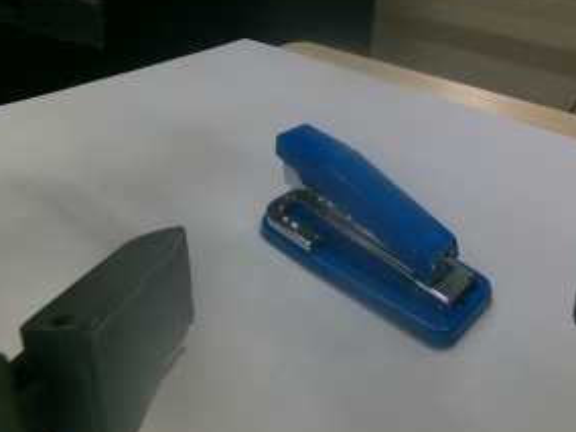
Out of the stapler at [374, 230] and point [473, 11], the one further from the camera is point [473, 11].
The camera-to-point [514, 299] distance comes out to 211mm.
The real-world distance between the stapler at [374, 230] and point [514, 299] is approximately 81mm.
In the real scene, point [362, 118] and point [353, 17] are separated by 916mm, point to point.
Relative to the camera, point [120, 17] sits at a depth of 764mm.
